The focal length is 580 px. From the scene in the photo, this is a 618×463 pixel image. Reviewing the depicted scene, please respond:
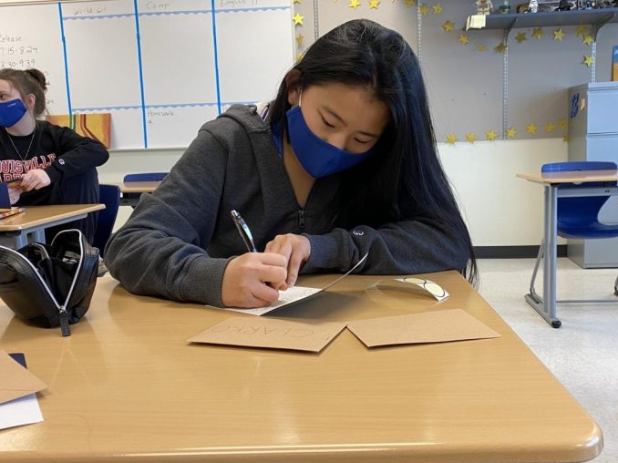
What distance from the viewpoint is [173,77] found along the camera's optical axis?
4.33 metres

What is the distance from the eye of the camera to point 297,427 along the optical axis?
460 mm

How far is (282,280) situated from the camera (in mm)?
785

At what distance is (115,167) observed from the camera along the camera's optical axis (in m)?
4.45

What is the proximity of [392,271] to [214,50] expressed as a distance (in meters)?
3.65

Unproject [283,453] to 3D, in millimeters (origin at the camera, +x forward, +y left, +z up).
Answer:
(425, 18, -163)

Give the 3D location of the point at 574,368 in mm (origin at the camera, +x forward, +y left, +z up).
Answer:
(2214, -1032, -533)

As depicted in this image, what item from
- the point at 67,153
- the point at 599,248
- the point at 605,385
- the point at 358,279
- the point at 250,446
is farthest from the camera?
the point at 599,248

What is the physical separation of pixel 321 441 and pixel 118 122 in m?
4.32

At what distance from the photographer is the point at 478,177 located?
13.9 ft

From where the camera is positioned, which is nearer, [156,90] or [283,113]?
[283,113]

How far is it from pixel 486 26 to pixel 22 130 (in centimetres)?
301

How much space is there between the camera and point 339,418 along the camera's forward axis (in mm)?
472

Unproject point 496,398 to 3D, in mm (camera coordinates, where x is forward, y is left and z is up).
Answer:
(494, -162, -144)

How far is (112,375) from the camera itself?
585mm

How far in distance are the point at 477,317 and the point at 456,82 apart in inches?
147

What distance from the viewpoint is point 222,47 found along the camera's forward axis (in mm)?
4265

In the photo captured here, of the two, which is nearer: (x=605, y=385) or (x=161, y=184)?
(x=161, y=184)

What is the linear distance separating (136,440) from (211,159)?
66cm

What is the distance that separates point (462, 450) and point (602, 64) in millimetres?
4351

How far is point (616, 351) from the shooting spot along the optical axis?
237 centimetres

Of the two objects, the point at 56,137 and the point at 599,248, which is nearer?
the point at 56,137

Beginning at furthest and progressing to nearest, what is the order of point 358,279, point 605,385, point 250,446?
point 605,385, point 358,279, point 250,446
